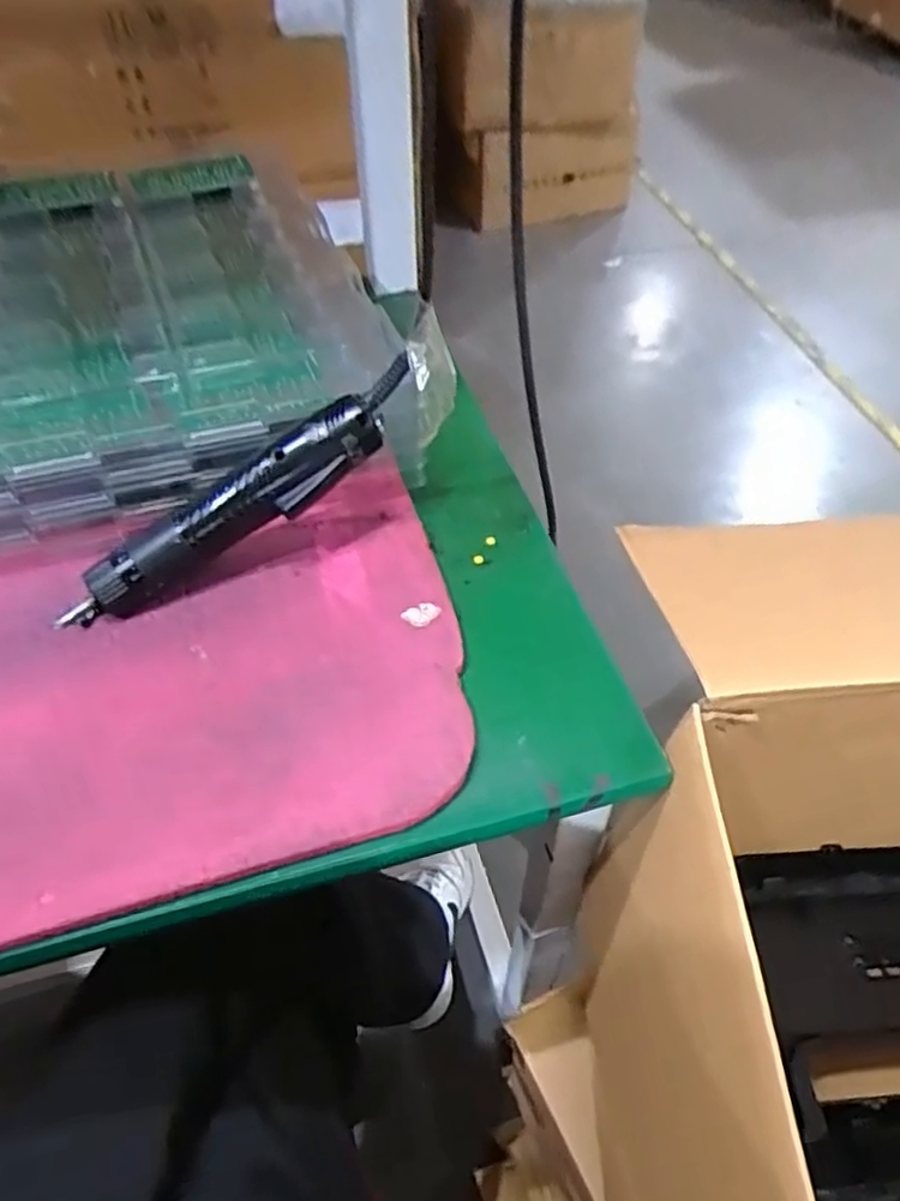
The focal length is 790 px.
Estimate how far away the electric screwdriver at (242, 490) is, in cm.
49.2
